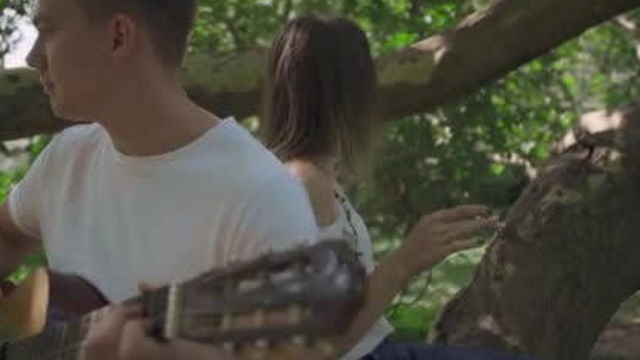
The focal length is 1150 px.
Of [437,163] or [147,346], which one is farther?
[437,163]

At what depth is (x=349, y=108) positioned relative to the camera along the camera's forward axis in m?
3.06

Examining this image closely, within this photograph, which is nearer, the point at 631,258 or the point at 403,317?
the point at 631,258

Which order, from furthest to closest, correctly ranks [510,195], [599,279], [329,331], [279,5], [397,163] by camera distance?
[510,195], [279,5], [397,163], [599,279], [329,331]

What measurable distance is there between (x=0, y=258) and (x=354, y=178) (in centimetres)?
102

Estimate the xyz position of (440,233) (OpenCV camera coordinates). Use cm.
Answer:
(30, 13, 288)

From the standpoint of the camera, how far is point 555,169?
459cm

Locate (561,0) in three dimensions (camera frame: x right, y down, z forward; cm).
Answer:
(92, -68, 440)

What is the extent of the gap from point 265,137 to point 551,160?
6.42ft

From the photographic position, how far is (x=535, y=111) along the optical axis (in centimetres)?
782

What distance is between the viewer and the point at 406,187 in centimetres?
726

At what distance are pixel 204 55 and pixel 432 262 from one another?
1791mm

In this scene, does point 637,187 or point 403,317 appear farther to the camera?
point 403,317

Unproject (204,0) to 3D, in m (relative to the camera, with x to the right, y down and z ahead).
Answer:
(-0.75, -1.16, 7.44)

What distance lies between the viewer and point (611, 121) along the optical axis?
16.1ft

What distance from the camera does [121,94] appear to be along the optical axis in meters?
2.16

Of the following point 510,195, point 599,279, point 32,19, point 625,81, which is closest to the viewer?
point 32,19

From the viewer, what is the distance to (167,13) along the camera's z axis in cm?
220

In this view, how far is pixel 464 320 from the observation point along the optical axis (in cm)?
422

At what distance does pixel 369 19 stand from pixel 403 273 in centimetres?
456

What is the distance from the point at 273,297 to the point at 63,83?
3.25 feet

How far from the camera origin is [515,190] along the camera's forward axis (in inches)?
492

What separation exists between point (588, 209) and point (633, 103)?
766 millimetres
